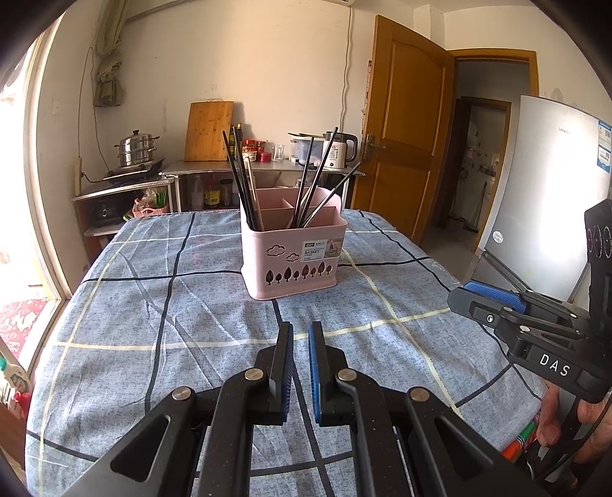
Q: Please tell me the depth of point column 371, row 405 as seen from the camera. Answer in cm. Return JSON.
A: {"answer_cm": 6}
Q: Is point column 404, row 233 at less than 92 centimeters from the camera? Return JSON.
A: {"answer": false}
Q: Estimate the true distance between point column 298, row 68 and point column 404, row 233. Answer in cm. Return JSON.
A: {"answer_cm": 158}
